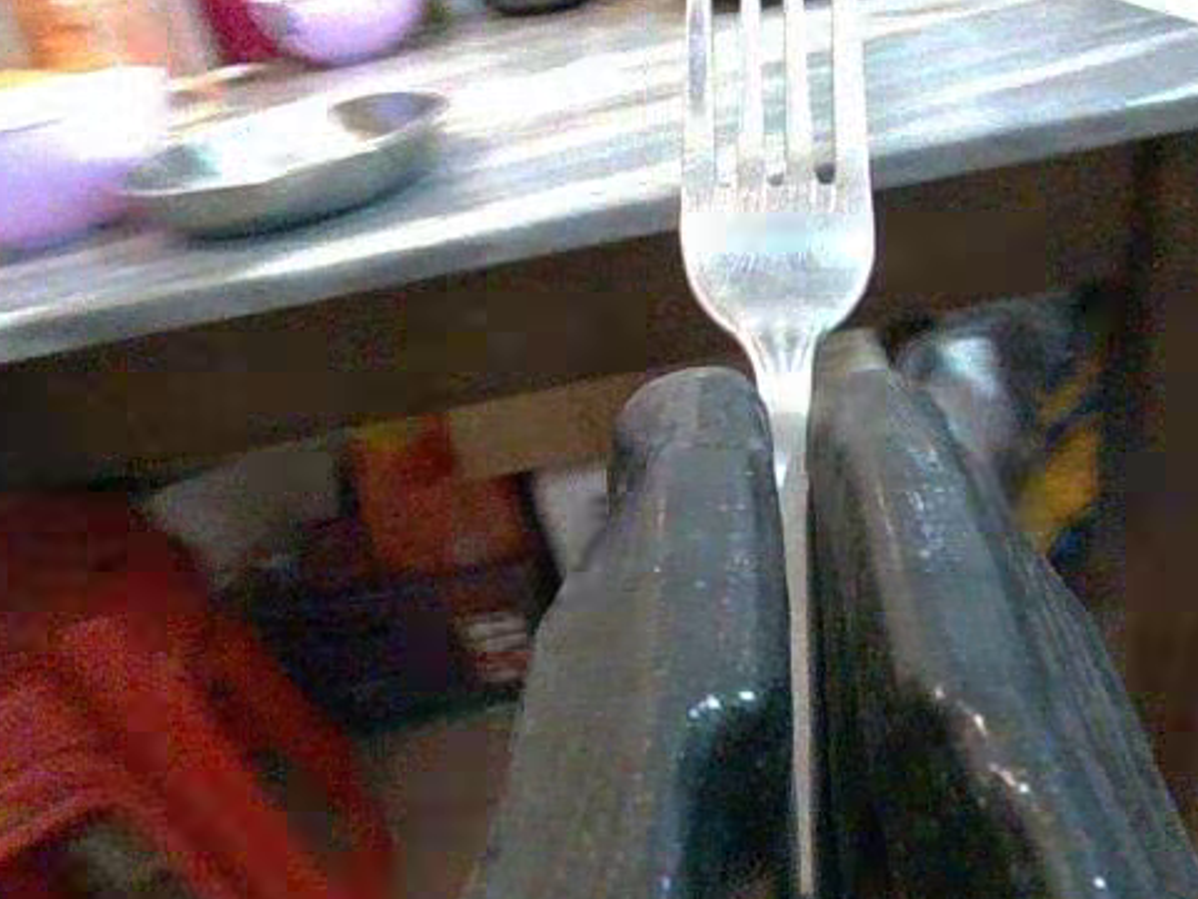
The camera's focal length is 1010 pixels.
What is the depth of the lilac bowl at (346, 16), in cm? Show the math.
Actual size ≈ 12.6 cm
Opposite edges: (268, 32), (423, 1)
Size in the image = √((423 − 268)² + (32 − 1)²) = 158 px
Distance from the camera = focal length × actual size / size in the image = 1010 × 12.6 / 158 = 80.5 cm
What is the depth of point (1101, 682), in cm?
6.2
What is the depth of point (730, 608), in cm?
6.2
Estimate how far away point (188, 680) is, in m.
0.71
